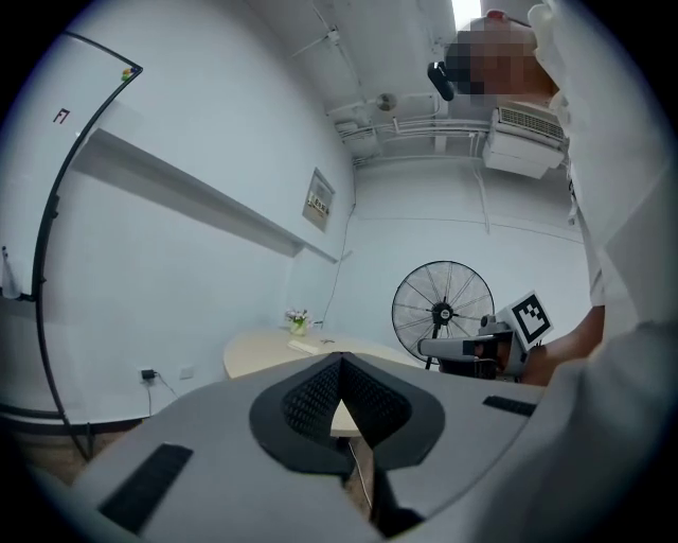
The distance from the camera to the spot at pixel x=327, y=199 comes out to 167 cm.
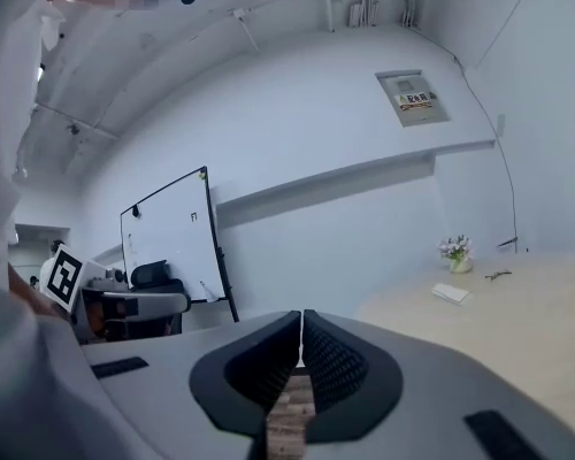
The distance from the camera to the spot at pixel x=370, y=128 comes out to 97 cm.
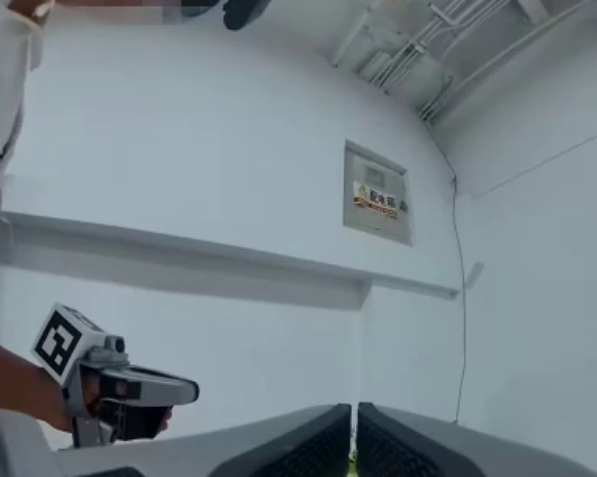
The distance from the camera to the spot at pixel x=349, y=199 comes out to 116 cm.
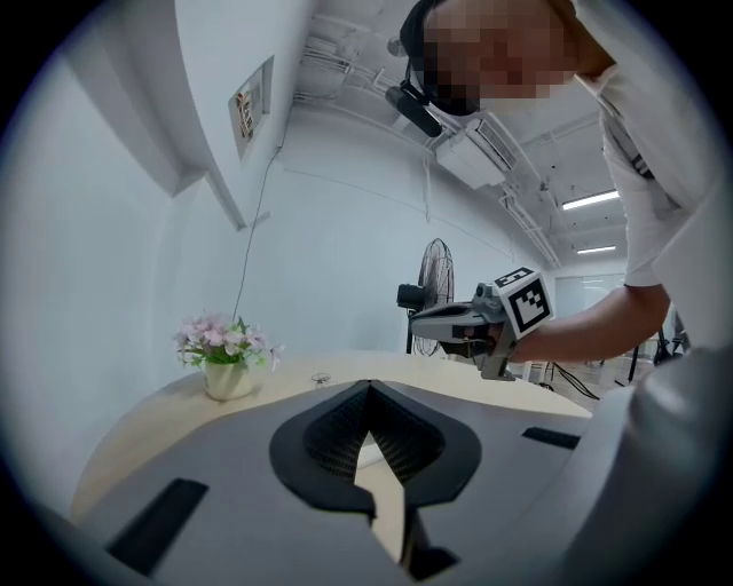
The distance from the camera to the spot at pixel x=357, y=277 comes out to 151 cm.
